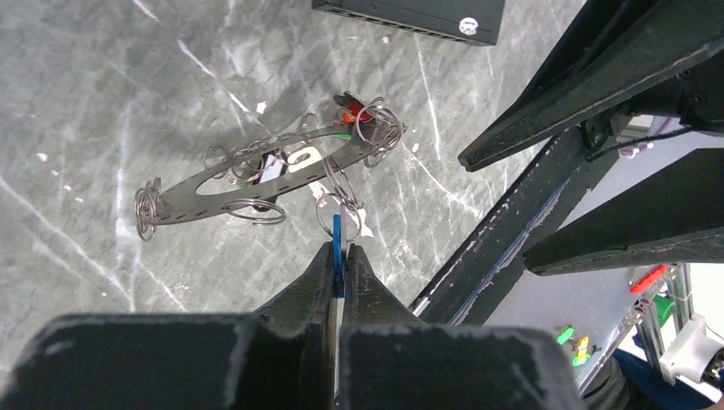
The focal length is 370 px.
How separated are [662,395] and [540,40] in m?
1.010

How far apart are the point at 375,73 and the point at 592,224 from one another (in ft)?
0.693

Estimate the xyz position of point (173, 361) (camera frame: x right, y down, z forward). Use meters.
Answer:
(-0.016, 0.013, 0.032)

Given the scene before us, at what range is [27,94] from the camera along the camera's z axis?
0.640 ft

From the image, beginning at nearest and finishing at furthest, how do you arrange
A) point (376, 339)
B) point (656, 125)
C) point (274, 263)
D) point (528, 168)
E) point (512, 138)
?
point (376, 339)
point (512, 138)
point (274, 263)
point (528, 168)
point (656, 125)

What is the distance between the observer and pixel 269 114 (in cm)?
26.0

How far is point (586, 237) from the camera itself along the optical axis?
0.119 metres

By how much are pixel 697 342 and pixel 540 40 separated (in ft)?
3.099

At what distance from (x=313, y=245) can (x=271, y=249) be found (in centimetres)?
3.6

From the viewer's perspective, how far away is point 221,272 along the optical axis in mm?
281

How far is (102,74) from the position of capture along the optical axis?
0.208m

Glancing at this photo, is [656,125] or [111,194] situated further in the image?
[656,125]

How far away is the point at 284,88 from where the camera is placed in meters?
0.260

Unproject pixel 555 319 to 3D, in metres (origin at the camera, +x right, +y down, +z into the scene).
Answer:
(0.303, 0.174, 0.570)

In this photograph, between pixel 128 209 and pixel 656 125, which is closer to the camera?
pixel 128 209

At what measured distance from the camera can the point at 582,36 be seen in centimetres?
11.8

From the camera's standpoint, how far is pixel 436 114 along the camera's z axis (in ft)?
1.092
